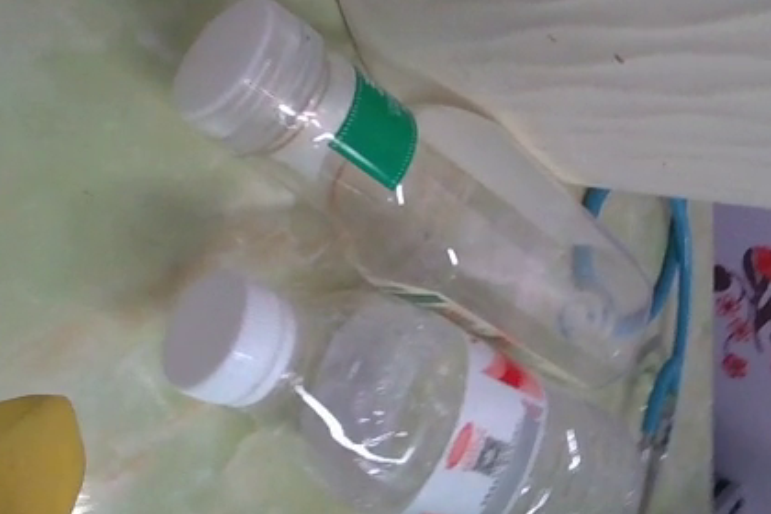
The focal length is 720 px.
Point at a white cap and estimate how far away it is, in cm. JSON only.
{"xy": [230, 340], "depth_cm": 17.0}
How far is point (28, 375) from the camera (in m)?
0.18
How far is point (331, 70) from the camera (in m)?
0.20
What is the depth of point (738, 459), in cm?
61.4
